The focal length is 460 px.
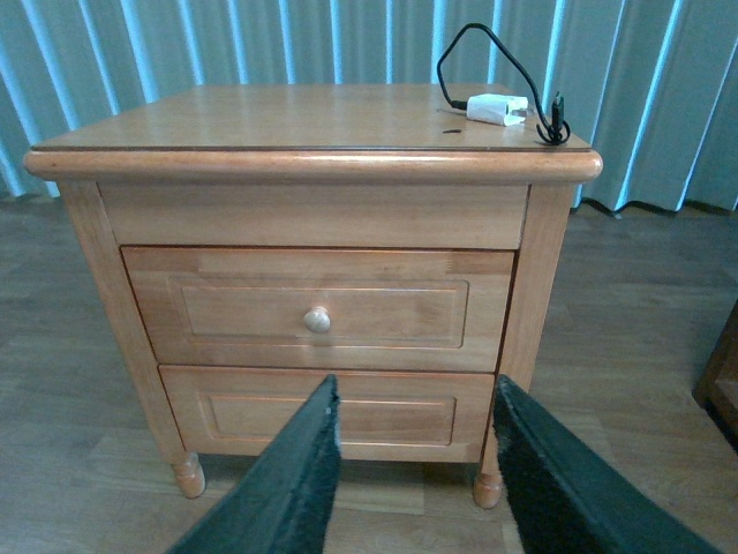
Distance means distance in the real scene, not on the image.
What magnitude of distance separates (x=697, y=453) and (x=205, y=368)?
745mm

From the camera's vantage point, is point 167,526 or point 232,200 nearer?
point 232,200

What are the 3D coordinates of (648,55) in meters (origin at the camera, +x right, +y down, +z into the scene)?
(0.802, -0.652, 1.307)

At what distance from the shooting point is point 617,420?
0.770 metres

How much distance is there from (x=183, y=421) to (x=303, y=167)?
1.206 ft

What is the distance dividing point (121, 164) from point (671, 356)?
3.271 ft

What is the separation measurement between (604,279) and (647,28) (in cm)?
73.9

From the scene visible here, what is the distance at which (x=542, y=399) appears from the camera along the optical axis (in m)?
0.810

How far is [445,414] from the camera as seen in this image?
0.530m

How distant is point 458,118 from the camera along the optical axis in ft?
1.541

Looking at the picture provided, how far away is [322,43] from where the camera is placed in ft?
4.274

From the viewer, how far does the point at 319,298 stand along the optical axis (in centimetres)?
45.1

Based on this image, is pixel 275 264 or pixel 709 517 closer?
pixel 275 264

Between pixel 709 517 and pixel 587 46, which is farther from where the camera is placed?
pixel 587 46

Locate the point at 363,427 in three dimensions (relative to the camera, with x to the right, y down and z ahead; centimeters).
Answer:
(-0.7, 17.3, 54.7)

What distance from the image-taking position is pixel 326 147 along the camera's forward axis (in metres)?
0.372

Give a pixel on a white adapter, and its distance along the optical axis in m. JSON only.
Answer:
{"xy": [496, 110], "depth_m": 0.435}

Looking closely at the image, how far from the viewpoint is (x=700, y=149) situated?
145.3 cm
